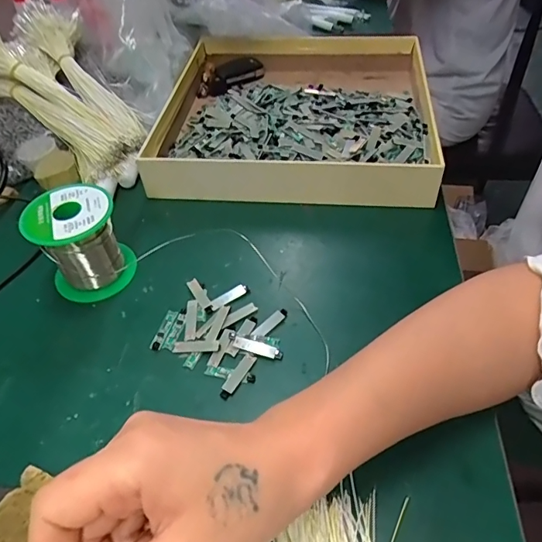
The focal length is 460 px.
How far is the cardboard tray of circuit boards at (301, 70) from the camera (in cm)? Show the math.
Endpoints: (136, 163), (445, 163)
Actual span ≈ 35.3 cm
Span in pixels = 445 − 136 = 309 px
Distance from the camera = focal length × actual span ÷ span in pixels = 460 × 35.3 ÷ 309 = 52.6 cm
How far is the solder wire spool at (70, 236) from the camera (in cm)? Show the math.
Endpoints: (46, 191), (113, 296)
Actual span ≈ 9.9 cm
Span in pixels = √((113 − 46)² + (296 − 191)²) = 125 px
Distance from the camera = focal length × actual span ÷ span in pixels = 460 × 9.9 ÷ 125 = 36.4 cm
